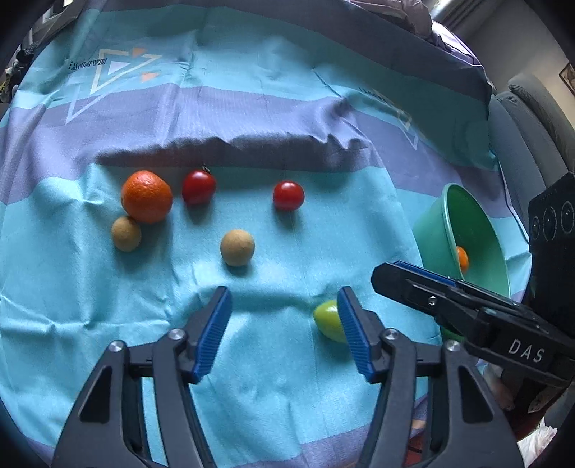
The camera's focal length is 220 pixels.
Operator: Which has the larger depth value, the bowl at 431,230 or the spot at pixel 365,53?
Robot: spot at pixel 365,53
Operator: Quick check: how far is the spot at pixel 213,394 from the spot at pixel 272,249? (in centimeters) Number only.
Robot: 12.2
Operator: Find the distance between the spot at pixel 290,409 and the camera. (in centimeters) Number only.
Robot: 12.6
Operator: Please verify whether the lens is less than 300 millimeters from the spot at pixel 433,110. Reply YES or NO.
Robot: NO
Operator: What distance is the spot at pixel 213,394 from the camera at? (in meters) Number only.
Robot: 0.109
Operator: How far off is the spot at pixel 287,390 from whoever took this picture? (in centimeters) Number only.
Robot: 14.0
